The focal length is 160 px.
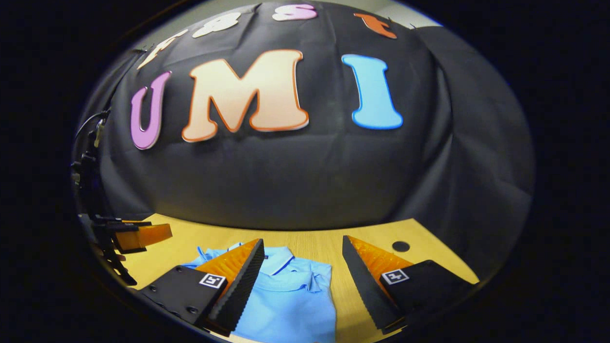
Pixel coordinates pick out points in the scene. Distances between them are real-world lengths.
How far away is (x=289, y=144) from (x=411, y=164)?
401mm

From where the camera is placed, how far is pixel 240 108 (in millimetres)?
338

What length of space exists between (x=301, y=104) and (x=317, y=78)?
10.9cm

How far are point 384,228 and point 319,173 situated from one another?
299mm

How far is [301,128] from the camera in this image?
0.373m

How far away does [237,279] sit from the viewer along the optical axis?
0.208ft

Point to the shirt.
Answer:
(289,306)

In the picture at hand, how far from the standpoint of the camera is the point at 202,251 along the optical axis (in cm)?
30.5

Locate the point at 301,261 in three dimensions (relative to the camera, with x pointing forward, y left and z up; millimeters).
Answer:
(315, 9, -244)

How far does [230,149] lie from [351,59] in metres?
0.478

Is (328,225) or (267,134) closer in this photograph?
(267,134)

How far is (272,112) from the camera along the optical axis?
354 mm

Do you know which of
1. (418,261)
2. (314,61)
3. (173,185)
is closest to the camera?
(418,261)

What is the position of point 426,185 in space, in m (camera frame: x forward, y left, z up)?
(0.473, -0.478, -0.060)

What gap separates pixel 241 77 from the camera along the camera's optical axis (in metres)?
0.319

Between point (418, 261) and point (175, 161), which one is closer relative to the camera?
point (418, 261)

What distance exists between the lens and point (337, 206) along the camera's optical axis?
0.437 metres

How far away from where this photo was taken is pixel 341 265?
294mm
